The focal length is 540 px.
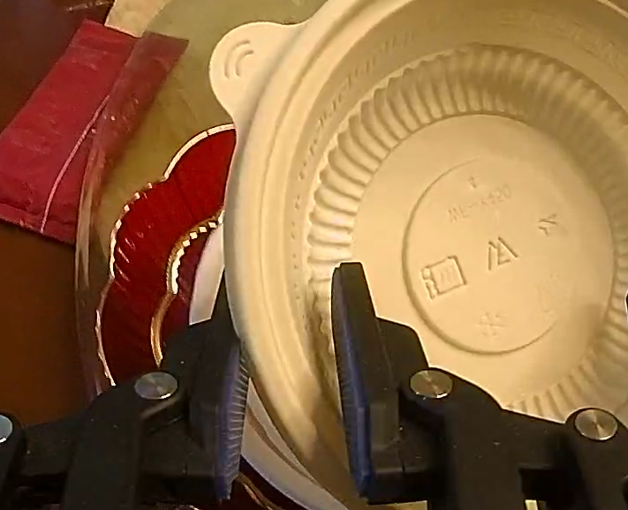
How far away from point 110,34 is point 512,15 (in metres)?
0.300

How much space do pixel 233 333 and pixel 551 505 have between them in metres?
0.064

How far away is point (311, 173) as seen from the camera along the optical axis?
129mm

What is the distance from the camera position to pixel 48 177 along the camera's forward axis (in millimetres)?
269

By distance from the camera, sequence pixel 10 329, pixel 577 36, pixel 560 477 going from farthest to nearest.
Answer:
pixel 10 329 > pixel 577 36 > pixel 560 477

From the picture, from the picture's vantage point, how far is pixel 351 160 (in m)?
0.140

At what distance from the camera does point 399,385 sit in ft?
0.282

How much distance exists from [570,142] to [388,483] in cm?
12.7

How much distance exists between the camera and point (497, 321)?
0.149 meters

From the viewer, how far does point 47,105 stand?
291 millimetres

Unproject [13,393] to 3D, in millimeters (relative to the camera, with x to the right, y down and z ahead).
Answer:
(-135, 70, 220)

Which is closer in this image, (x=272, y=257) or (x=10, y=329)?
(x=272, y=257)

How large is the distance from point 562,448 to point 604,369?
0.303 feet

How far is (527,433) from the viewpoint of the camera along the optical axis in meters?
0.079

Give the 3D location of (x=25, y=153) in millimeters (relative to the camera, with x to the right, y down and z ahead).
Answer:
(-162, -51, 272)

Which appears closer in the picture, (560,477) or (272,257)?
(560,477)

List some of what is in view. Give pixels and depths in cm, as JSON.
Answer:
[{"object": "cream bowl", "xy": [503, 179], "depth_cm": 15.4}, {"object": "red plate", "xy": [150, 258], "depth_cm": 19.2}]

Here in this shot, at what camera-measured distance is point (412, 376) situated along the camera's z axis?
0.087 metres
